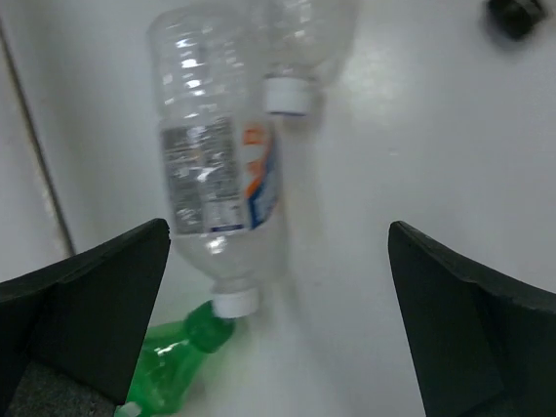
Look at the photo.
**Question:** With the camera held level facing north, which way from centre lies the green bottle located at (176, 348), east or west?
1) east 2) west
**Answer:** 2)

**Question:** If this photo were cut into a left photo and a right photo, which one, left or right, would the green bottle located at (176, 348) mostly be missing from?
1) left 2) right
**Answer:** 2)

